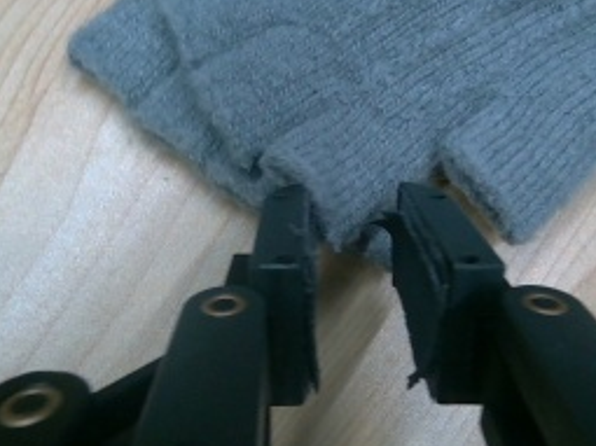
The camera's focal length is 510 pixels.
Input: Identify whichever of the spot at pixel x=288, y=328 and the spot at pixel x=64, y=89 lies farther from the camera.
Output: the spot at pixel x=64, y=89
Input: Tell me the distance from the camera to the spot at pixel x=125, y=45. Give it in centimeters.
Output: approximately 12.2 centimetres
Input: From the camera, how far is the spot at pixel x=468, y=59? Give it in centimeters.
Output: approximately 11.2 centimetres
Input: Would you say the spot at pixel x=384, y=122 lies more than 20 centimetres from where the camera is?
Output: no
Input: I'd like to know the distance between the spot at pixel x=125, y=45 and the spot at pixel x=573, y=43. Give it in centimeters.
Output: approximately 10.9 centimetres
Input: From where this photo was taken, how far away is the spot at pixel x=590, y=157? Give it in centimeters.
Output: approximately 11.0 centimetres
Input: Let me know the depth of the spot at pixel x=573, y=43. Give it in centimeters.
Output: approximately 12.3 centimetres
